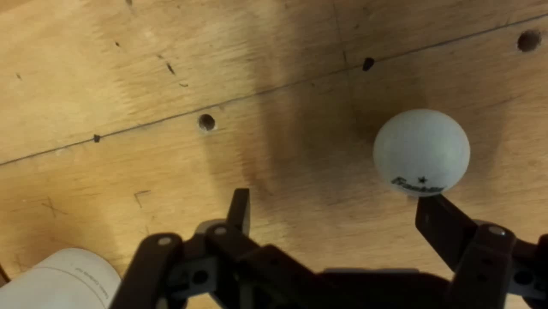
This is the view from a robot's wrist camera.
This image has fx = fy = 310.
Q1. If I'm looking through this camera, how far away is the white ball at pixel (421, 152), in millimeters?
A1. About 131 millimeters from the camera.

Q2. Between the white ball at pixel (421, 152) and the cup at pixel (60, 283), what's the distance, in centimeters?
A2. I'd say 21.2 centimeters.

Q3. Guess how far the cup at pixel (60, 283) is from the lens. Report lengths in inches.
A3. The camera is 7.4 inches from the cup at pixel (60, 283).

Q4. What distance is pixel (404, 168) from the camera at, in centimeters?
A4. Pixel (404, 168) sits about 13.5 centimeters away.

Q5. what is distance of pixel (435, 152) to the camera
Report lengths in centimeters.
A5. Depth: 12.9 centimeters.

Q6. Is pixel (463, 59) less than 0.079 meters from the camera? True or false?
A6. false

